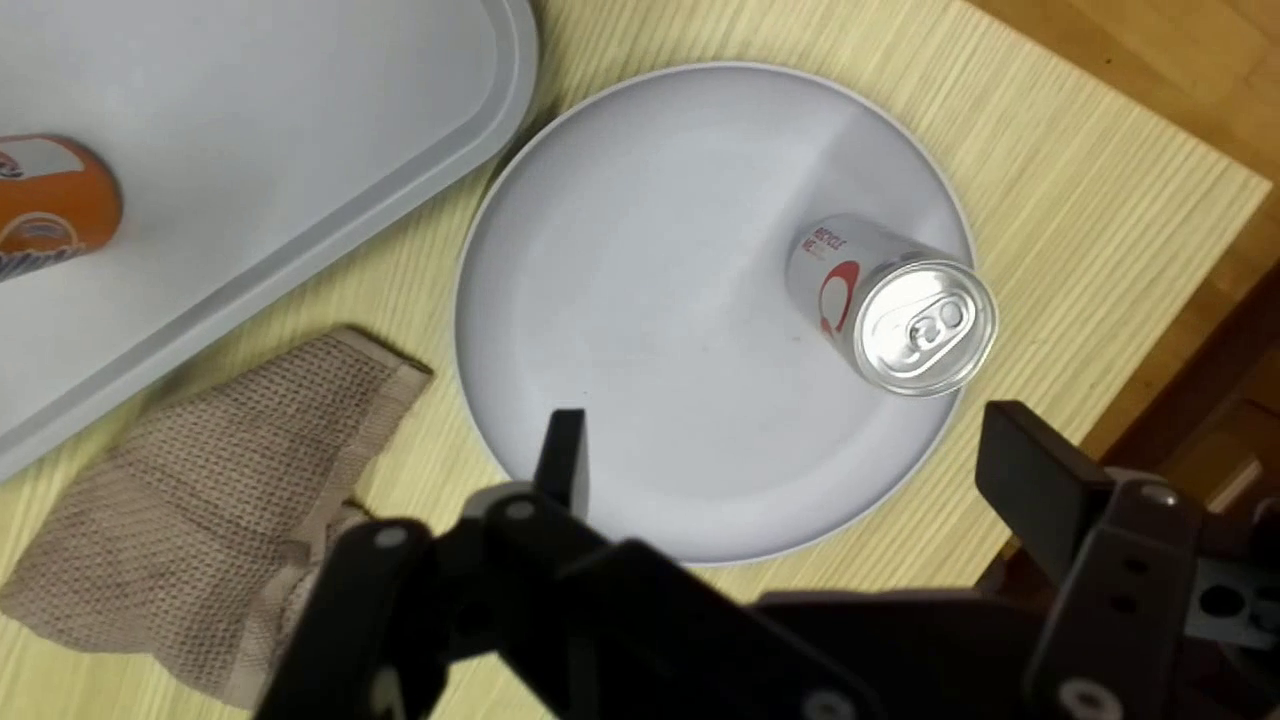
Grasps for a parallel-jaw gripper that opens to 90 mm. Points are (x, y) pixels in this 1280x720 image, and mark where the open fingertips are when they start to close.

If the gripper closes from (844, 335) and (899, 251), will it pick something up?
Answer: No

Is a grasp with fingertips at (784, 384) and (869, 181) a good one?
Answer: No

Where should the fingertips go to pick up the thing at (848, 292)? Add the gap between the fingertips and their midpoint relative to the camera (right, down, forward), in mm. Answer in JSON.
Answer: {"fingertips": [[830, 379], [959, 231]], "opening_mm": 78, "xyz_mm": [101, -18, 300]}

